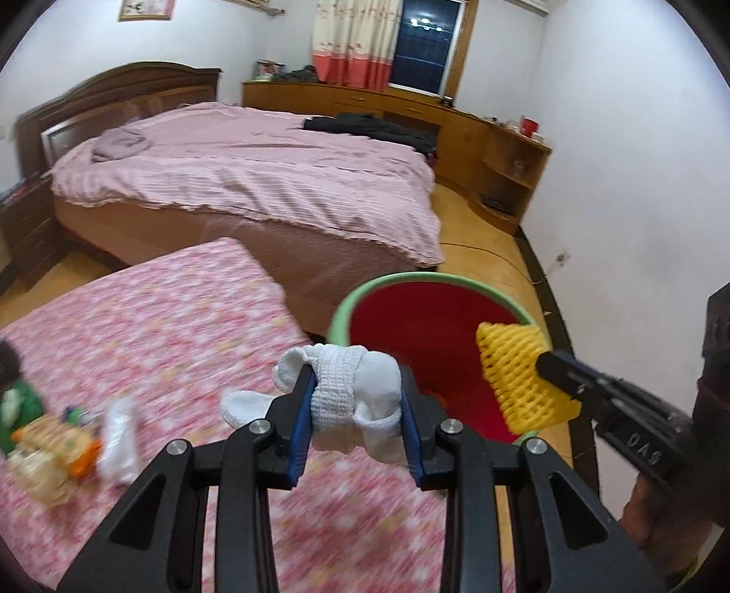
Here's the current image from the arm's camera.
- Which of these is closer to the viewer: the spot at pixel x=352, y=322 or the spot at pixel x=495, y=341?
- The spot at pixel x=495, y=341 is the nearer one.
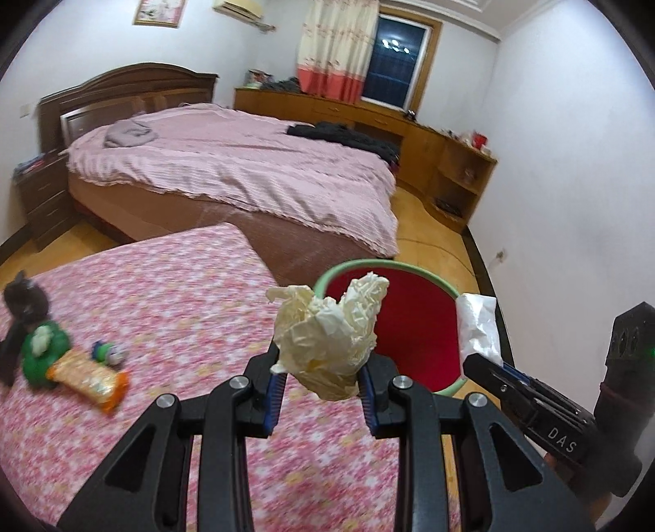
- Which of these is closer to the viewer: the spot at pixel x=355, y=454 or the spot at pixel x=171, y=308?
- The spot at pixel x=355, y=454 is the nearer one.
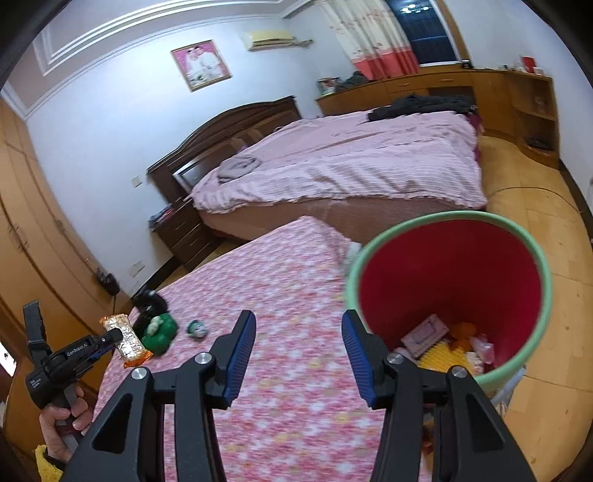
- Which of these is closer to the viewer: the spot at pixel x=377, y=171 or the spot at pixel x=292, y=143?
- The spot at pixel x=377, y=171 is the nearer one.
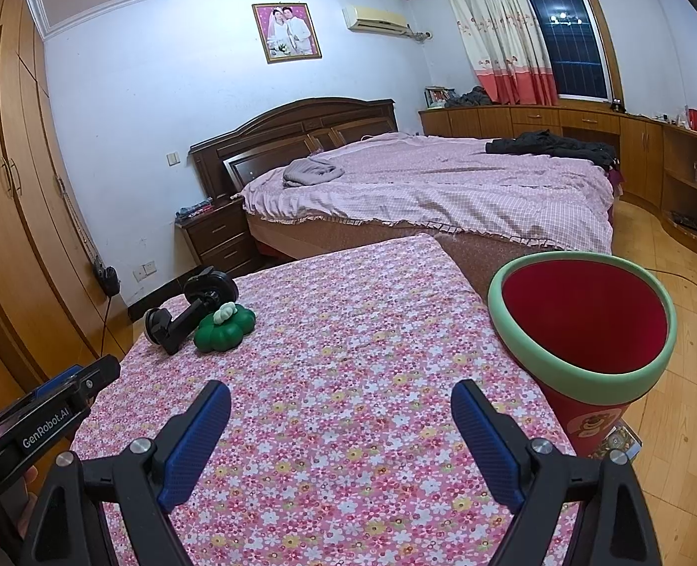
- Which of these is closer to the viewer: the spot at pixel x=100, y=398 or the spot at pixel x=488, y=64?
- The spot at pixel x=100, y=398 is the nearer one.
